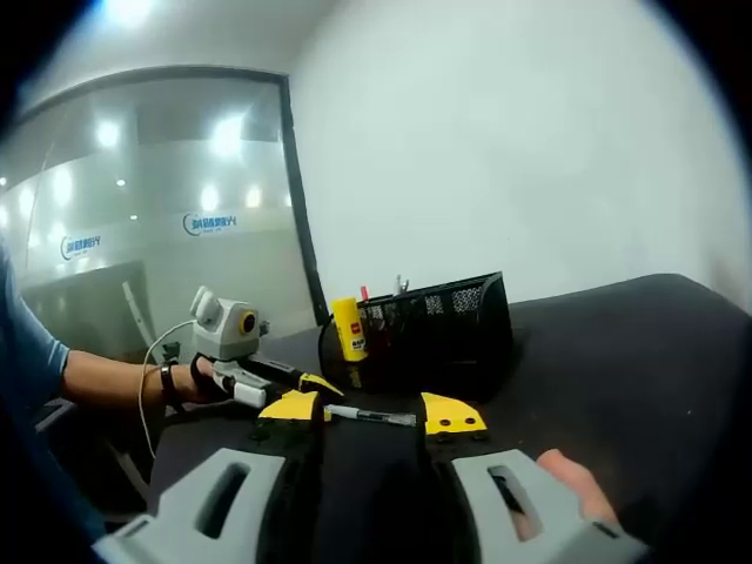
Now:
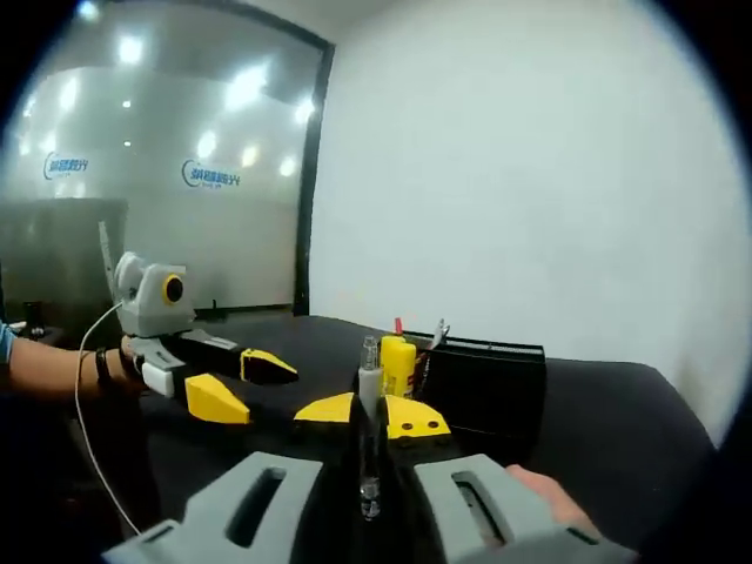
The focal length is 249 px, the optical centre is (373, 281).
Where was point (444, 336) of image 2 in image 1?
[404, 290]
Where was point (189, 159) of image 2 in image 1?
[187, 213]
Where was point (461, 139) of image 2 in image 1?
[408, 118]
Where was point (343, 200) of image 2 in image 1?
[332, 210]
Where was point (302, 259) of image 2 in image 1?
[311, 274]
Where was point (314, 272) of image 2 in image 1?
[325, 282]
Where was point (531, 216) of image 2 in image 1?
[491, 161]
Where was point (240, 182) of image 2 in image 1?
[236, 221]
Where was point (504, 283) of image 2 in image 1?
[487, 235]
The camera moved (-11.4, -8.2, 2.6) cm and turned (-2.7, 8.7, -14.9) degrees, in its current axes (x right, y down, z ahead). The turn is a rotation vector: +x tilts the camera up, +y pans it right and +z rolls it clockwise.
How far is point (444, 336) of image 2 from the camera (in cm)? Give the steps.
Same point in image 1: (404, 290)
Lens distortion: small
With the camera's turn undone = (404, 290) rotated by (2.7, -8.7, 14.9) degrees = (365, 281)
Disparity in x = 365 − 444 = -79 px
Pixels from centre = 365 − 373 = -8 px
Depth = (focal length × move right − pixels from centre × move ahead) / disparity = (249 × (-11.4) − (-8) × 2.6) / (-79) = (-2838.6 − (-20.8)) / (-79) = -2817.8 / (-79) = 35.7 cm
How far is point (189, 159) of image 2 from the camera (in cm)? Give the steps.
Same point in image 1: (187, 213)
Lens distortion: too large to triangulate
Estimated depth ≈ 63.4 cm
